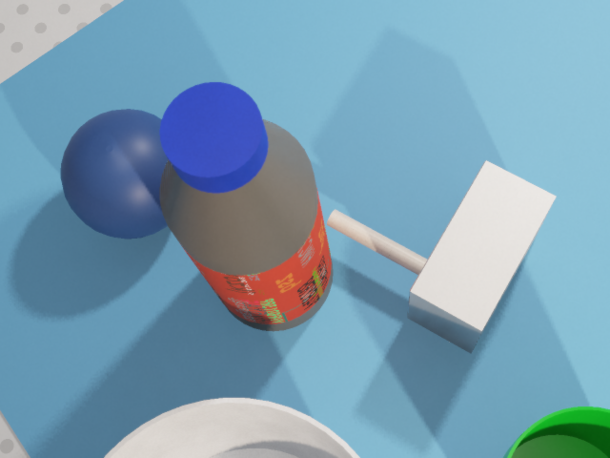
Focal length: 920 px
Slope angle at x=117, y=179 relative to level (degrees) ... 25
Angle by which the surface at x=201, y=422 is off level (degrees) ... 80
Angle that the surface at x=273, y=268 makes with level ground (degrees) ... 89
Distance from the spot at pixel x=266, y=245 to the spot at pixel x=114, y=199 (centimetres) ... 11
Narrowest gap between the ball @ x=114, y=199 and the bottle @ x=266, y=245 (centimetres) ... 2
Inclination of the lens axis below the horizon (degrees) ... 71
